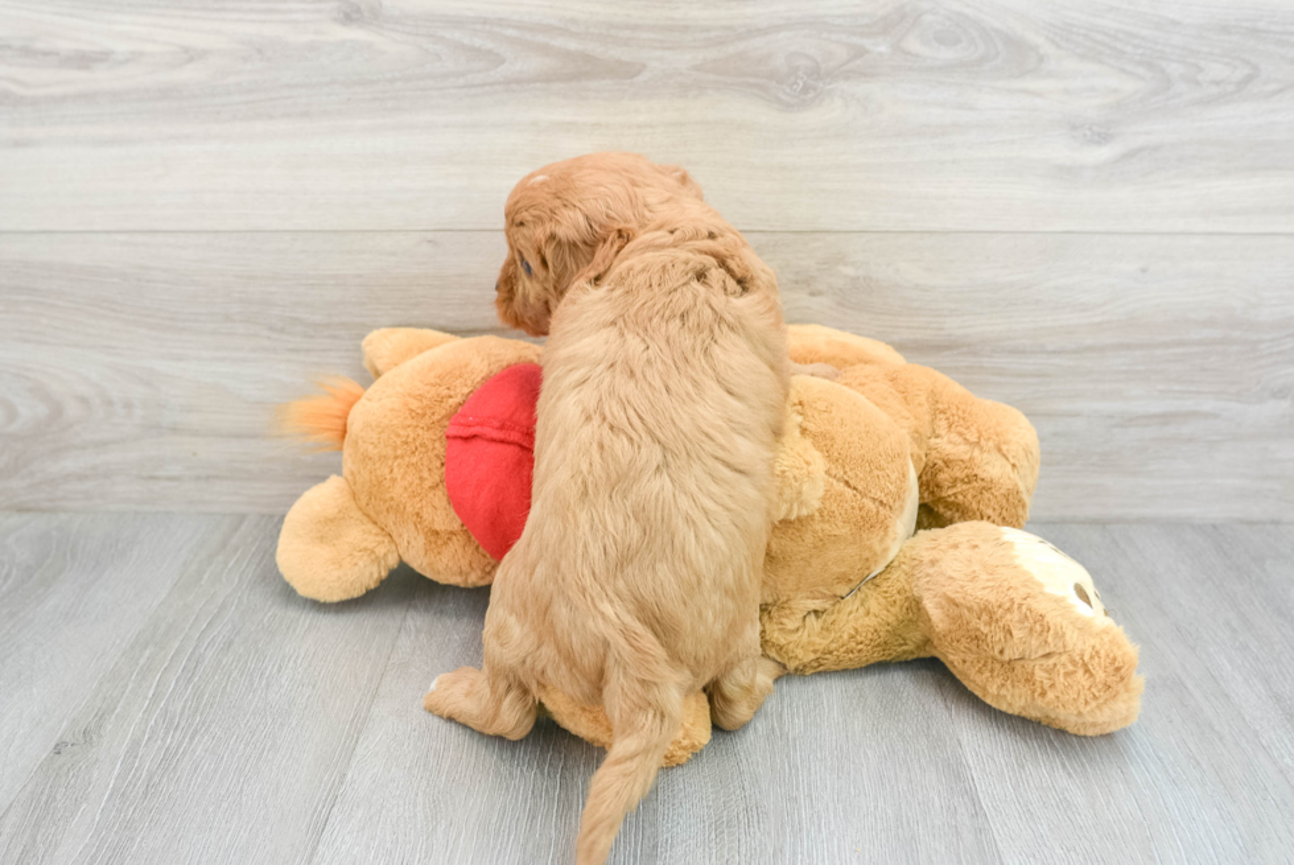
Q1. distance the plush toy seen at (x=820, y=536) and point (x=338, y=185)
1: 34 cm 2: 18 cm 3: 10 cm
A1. 1

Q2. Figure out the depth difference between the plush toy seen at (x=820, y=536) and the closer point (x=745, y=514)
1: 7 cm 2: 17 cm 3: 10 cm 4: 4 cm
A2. 1

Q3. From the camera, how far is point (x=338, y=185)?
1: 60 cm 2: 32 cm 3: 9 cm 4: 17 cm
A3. 1

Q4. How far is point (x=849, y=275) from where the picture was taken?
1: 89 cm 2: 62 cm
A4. 2

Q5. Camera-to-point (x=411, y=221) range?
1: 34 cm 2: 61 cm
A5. 2

